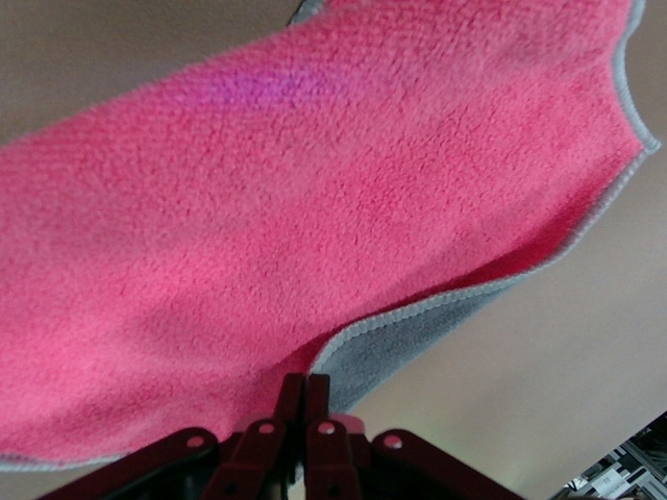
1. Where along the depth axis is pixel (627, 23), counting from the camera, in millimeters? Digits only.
130
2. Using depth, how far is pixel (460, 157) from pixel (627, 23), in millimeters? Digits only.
66
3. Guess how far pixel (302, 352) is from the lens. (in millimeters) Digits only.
171
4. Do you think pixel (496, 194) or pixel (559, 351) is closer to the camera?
pixel (496, 194)
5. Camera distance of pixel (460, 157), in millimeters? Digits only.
150
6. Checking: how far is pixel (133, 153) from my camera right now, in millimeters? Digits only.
91
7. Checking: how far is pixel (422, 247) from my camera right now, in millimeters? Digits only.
168
